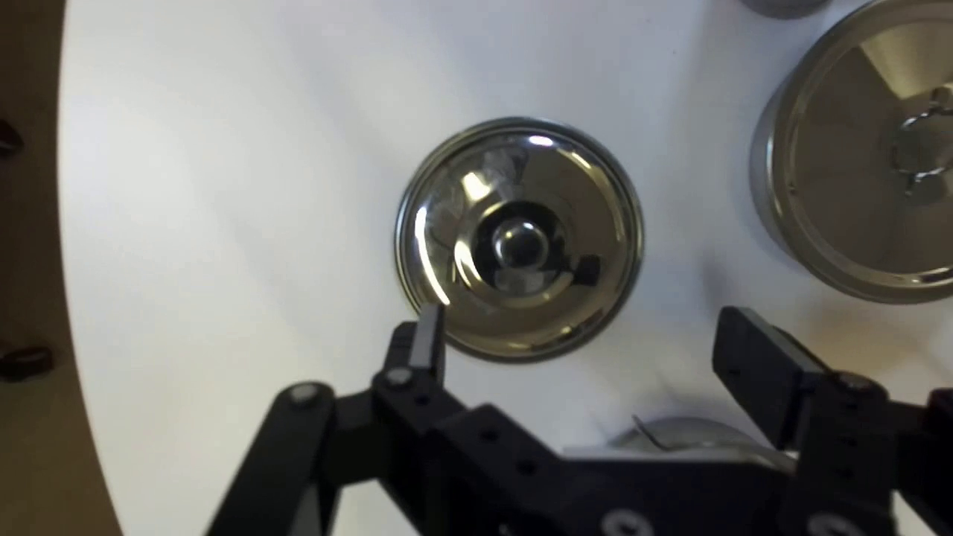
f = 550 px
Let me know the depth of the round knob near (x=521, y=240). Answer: 201 mm
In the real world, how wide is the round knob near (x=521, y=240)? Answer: 21 mm
